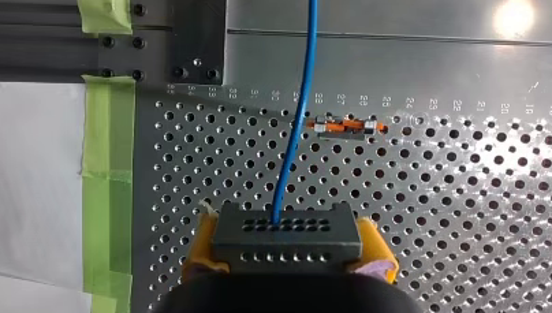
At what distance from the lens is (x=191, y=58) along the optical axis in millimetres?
383

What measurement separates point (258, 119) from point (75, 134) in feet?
0.597

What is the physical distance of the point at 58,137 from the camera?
1.345 ft

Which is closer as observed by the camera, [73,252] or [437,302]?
[437,302]

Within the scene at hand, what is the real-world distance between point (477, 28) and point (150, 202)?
0.336 m

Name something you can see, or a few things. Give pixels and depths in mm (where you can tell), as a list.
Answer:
- perforated table (467, 220): 367 mm
- blue cable (299, 111)

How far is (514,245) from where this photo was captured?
36.3 cm

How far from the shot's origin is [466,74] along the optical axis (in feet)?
1.175

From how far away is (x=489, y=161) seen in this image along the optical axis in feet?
1.184

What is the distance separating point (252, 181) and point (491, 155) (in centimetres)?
21.4

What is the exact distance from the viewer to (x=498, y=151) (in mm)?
360

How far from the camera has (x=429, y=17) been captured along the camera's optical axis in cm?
35.9

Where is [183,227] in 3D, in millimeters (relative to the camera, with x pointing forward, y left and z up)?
(400, 90, -69)

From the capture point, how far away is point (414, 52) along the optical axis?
362mm

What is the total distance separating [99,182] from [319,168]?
216 millimetres

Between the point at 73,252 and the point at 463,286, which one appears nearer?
the point at 463,286

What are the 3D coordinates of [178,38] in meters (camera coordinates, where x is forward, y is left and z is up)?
(0.384, 0.090, 0.108)

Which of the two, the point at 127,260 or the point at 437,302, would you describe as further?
the point at 127,260
